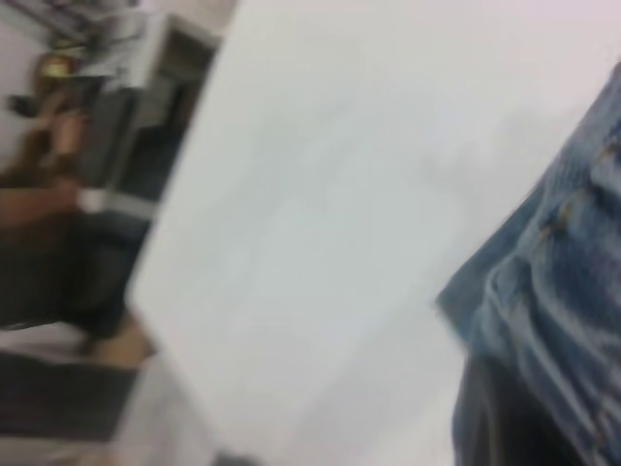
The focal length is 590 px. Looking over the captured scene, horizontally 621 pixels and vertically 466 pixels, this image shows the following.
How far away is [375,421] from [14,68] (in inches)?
117.92

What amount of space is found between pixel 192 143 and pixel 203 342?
0.315 meters

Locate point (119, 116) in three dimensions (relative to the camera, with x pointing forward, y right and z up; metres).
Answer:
(1.613, -0.503, 0.332)

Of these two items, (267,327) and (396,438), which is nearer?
(396,438)

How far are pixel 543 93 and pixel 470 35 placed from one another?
96 mm

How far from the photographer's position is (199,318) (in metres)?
0.692

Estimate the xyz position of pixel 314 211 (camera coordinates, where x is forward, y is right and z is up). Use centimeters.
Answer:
(55.8, 0.9, 2.6)

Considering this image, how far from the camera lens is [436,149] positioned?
447 mm

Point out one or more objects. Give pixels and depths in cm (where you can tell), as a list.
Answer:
- waistband [563, 282]
- person [49, 194]: 183.0 cm

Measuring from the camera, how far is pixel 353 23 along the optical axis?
0.586 m

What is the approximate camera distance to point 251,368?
1.893 ft

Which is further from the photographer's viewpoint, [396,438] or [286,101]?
[286,101]

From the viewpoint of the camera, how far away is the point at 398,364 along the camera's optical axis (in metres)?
0.425

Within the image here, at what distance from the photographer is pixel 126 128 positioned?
1.621m

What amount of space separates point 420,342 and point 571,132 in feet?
0.548

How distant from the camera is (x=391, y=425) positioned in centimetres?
41.5

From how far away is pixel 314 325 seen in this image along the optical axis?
0.514 metres

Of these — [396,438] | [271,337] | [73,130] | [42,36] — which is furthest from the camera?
[42,36]
